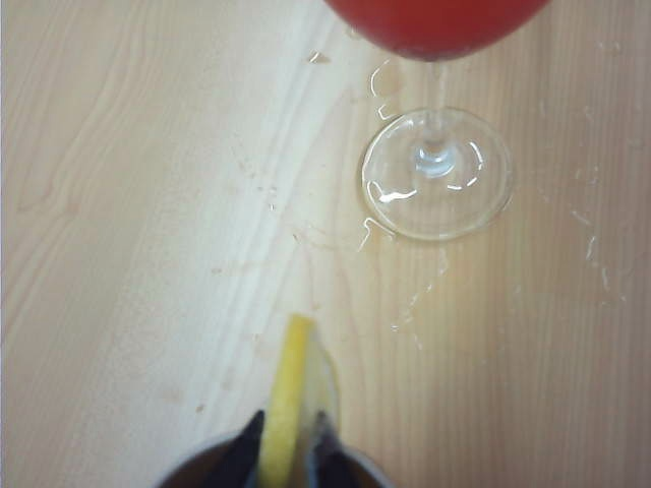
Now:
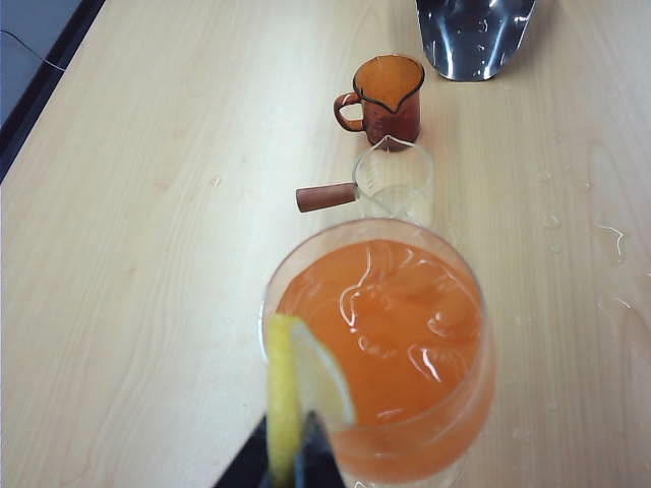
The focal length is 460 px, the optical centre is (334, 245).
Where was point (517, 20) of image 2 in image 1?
out of view
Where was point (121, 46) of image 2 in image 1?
out of view
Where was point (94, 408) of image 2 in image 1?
[59, 134]
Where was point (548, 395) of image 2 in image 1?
[632, 132]
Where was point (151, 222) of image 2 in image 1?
out of view
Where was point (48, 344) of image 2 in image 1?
[11, 69]
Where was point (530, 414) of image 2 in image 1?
[603, 152]
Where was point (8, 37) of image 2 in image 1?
out of view
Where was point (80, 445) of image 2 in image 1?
[42, 172]
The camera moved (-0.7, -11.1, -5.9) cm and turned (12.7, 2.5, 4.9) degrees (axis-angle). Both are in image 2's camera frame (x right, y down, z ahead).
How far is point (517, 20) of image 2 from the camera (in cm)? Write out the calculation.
In image 1: out of view, so can't triangulate
Estimated depth ≈ 45.4 cm
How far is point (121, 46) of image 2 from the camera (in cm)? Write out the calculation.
In image 1: out of view, so can't triangulate
Estimated depth ≈ 59.1 cm
